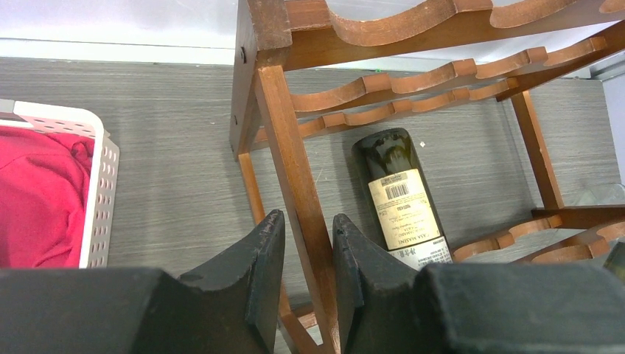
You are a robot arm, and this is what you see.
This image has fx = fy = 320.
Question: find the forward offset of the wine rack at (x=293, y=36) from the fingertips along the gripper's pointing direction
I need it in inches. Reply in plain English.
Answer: 2.2 in.

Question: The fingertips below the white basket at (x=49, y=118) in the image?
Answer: Yes.

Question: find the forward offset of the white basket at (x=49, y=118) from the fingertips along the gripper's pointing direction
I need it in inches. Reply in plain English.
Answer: 5.0 in.

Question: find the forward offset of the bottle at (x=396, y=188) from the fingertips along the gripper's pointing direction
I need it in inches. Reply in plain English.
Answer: 5.2 in.

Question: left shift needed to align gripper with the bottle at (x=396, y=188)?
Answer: No.

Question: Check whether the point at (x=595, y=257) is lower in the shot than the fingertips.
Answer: Yes.

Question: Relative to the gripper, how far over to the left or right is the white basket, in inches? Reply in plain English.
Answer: My estimate is 8.6 in to the left.

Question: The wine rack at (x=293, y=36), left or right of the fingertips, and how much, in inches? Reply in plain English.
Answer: Approximately 0.2 in to the left.

